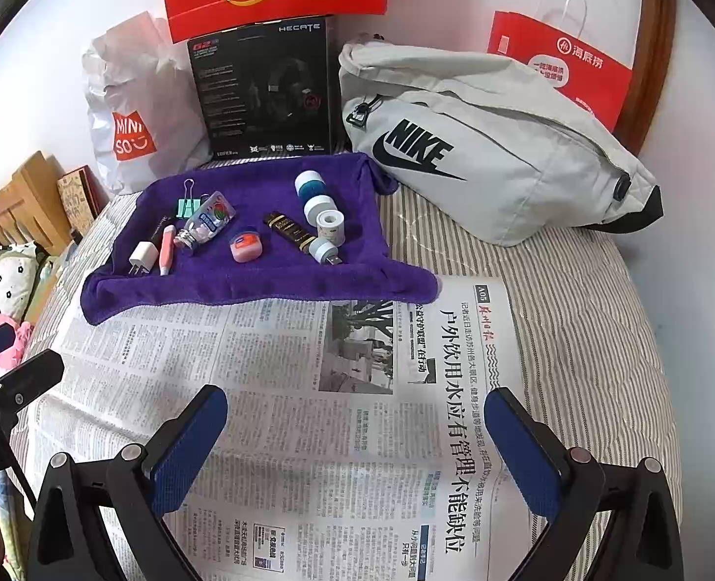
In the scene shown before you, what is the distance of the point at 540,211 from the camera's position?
0.27m

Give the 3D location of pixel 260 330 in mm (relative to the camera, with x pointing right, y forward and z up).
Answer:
(-89, 266, -36)

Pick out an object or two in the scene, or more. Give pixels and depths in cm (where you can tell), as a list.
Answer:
- white charger plug (141, 255): 28.9 cm
- blue-and-white container (313, 193): 33.0 cm
- pink round tin (247, 246): 29.9 cm
- clear pill bottle (205, 224)
- purple towel (252, 292): 27.3 cm
- tape roll (331, 225): 29.9 cm

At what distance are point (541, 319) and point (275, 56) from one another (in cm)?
46.8

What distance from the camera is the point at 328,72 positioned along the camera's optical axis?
33.9cm

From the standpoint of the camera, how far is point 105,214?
0.40 m

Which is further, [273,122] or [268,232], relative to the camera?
[273,122]

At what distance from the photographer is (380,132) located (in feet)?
1.18

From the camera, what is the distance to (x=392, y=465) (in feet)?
0.61

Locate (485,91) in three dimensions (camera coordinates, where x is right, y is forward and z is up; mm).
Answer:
(143, 264, 225)

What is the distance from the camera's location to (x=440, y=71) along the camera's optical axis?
0.28m

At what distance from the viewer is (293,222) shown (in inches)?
13.07

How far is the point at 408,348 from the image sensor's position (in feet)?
0.83

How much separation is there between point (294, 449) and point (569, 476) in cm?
19.3

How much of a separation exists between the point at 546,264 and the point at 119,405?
49.7cm

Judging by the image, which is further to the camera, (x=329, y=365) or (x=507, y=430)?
(x=329, y=365)

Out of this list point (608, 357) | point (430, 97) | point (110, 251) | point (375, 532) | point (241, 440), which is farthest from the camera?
point (110, 251)

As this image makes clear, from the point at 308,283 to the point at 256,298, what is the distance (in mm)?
57
